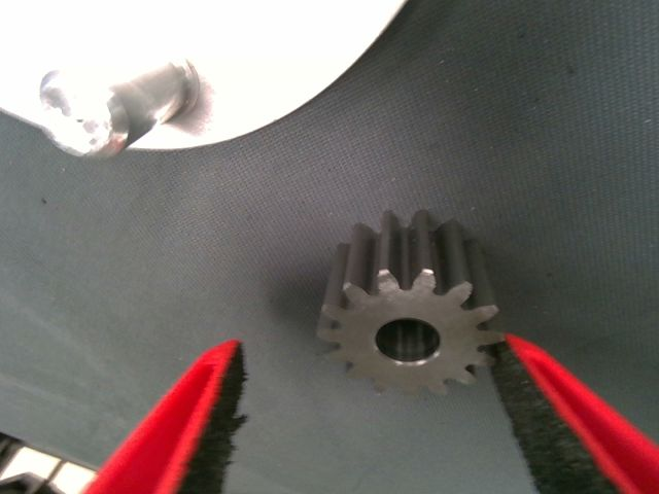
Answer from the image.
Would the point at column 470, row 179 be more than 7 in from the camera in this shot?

No.

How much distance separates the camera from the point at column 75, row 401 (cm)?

17.8 cm, roughly.

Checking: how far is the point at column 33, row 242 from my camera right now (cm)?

It's about 12.4 cm away.

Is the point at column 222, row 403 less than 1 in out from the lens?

No.

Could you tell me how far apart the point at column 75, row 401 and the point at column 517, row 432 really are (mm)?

It comes to 185 mm.

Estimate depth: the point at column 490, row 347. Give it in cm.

It's 9.1 cm away.

